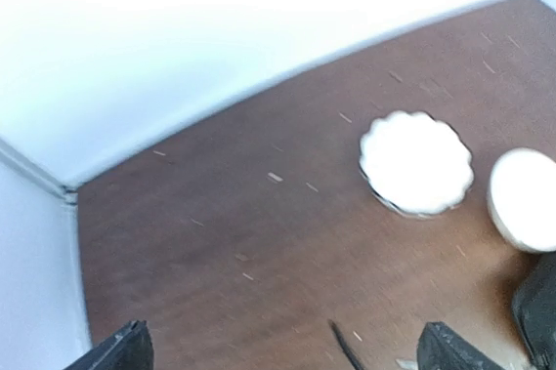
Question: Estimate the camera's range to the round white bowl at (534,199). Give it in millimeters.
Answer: 298 millimeters

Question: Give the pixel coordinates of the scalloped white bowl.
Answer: (415,164)

